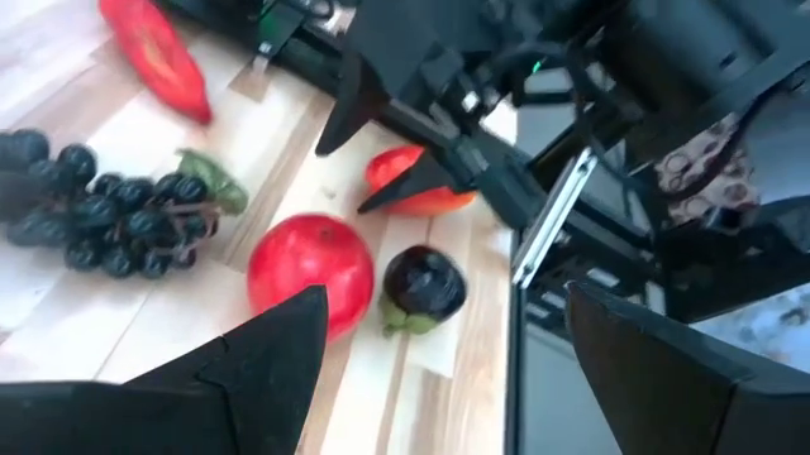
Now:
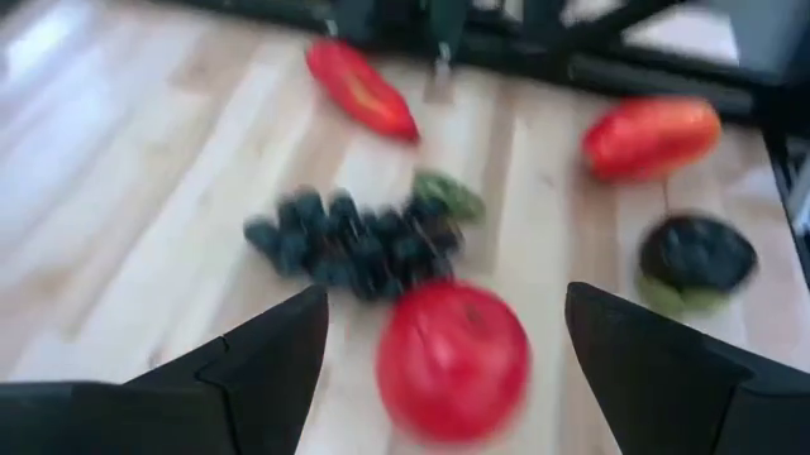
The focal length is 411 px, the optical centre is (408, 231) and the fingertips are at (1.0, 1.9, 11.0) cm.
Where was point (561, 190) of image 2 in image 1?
[339, 204]
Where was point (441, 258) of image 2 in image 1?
[184, 242]
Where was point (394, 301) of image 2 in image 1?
[113, 276]
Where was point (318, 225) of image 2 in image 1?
[35, 171]
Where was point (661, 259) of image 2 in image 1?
[396, 281]
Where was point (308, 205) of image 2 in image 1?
[25, 147]
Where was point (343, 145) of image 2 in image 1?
[119, 102]
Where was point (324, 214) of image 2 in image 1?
[48, 162]
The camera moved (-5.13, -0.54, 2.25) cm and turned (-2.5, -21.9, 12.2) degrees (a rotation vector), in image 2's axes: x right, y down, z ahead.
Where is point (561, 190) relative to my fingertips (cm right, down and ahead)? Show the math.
Same point in image 1: (339, 204)
Lens distortion: small
Corrected for the turn = (339, 204) rotated by (2.5, 21.9, -12.2) degrees = (491, 184)
Disparity in x = 491 − 561 = -70 px
Pixels from centre = 491 − 408 = 83 px
Depth = (focal length × move right − pixels from centre × move ahead) ÷ disparity = (411 × (-5.13) − 83 × 2.25) ÷ (-70) = (-2108.43 − 186.75) ÷ (-70) = -2295.18 ÷ (-70) = 32.8 cm
Right of the camera = (x − centre x) × depth ÷ focal length = (561 − 408) × 32.8 ÷ 411 = 12.2 cm
Down from the camera = (y − centre y) × depth ÷ focal length = (190 − 231) × 32.8 ÷ 411 = -3.3 cm
From the fingertips = (right, down, depth) − fingertips = (12.2, -3.3, 32.8) − (1.0, 1.9, 11.0) = (11.2, -5.2, 21.8) cm
Between the fingers? no
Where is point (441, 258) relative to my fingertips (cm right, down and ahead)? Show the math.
Same point in image 1: (184, 242)
Lens distortion: small
Corrected for the turn = (184, 242) rotated by (2.5, 21.9, -12.2) degrees = (364, 250)
Disparity in x = 364 − 441 = -77 px
Pixels from centre = 364 − 408 = -44 px
Depth = (focal length × move right − pixels from centre × move ahead) ÷ disparity = (411 × (-5.13) − (-44) × 2.25) ÷ (-77) = (-2108.43 − (-99)) ÷ (-77) = -2009.43 ÷ (-77) = 26.1 cm
Right of the camera = (x − centre x) × depth ÷ focal length = (441 − 408) × 26.1 ÷ 411 = 2.1 cm
Down from the camera = (y − centre y) × depth ÷ focal length = (258 − 231) × 26.1 ÷ 411 = 1.7 cm
From the fingertips = (right, down, depth) − fingertips = (2.1, 1.7, 26.1) − (1.0, 1.9, 11.0) = (1.1, -0.2, 15.1) cm
Between the fingers? no
